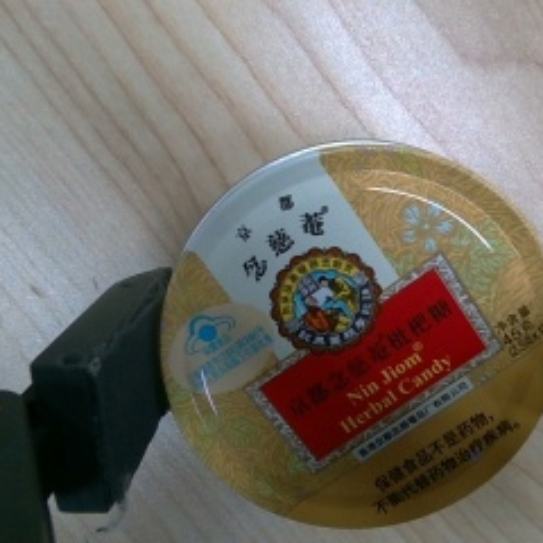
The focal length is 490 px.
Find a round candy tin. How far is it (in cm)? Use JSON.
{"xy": [363, 320], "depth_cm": 7.1}
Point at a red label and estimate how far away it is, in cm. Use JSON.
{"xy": [335, 392], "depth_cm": 7.3}
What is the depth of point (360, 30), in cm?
9.4
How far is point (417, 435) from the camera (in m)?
0.075
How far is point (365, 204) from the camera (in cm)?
6.8
